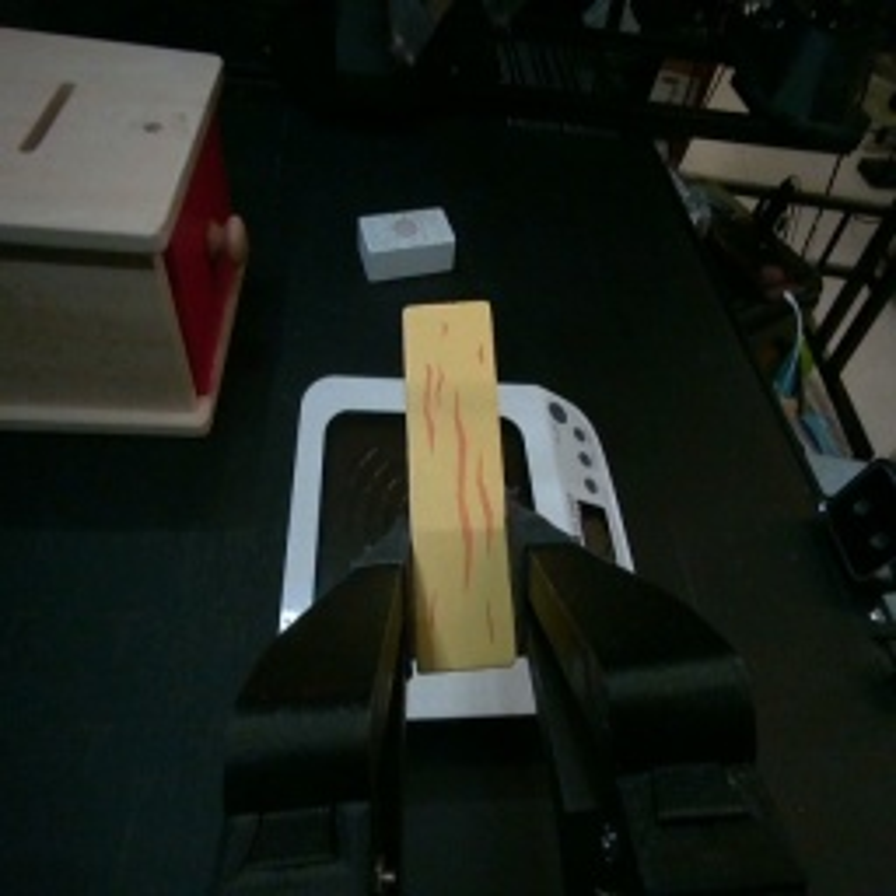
Along the camera's viewing axis, the small white block is 41.3 centimeters out.
The actual length of the small white block is close to 7.1 centimeters.
By my estimate, the white stove is 29.5 centimeters from the camera.
